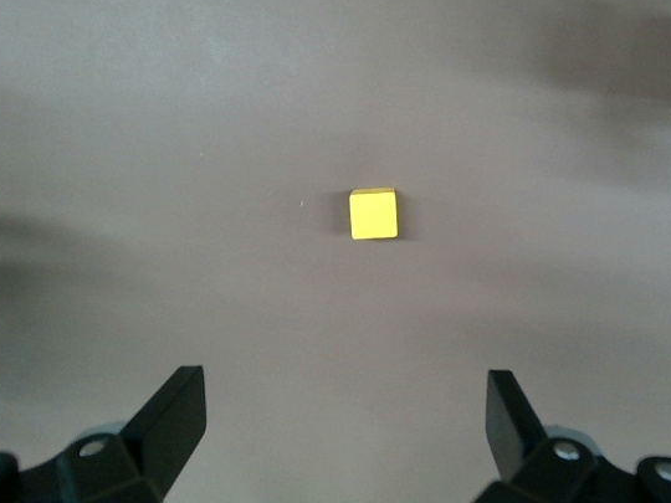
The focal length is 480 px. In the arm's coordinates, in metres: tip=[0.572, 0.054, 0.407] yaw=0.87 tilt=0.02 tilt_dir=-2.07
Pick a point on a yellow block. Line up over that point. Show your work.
Yellow block: at (372, 205)
Going straight down, the gripper lands at: (376, 222)
Error right in the image ≈ -0.004 m
Error up in the image ≈ 0.019 m
Image right, in the arm's axes = (cos(yaw), sin(yaw)) = (cos(0.87), sin(0.87)) = (0.645, 0.764)
Image up, in the arm's axes = (-sin(yaw), cos(yaw)) = (-0.764, 0.645)
Move = error right × image right + error up × image up = -0.004 × (0.645, 0.764) + 0.019 × (-0.764, 0.645) = (-0.017, 0.009) m
Goal = tip + move = (0.572, 0.054) + (-0.017, 0.009) = (0.555, 0.063) m
Length of the move = √((-0.017)² + 0.009²) = 0.019 m
Lined up already (within 0.02 m)? 0.019 < 0.02, so yes
